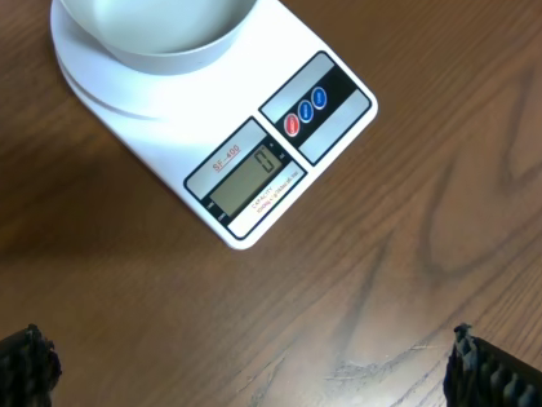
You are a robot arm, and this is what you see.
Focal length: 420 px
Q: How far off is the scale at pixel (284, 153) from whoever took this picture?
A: 290 millimetres from the camera.
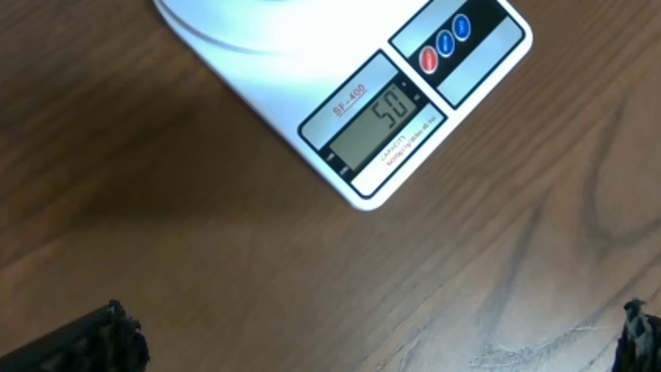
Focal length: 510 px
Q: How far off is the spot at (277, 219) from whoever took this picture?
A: 292 millimetres from the camera.
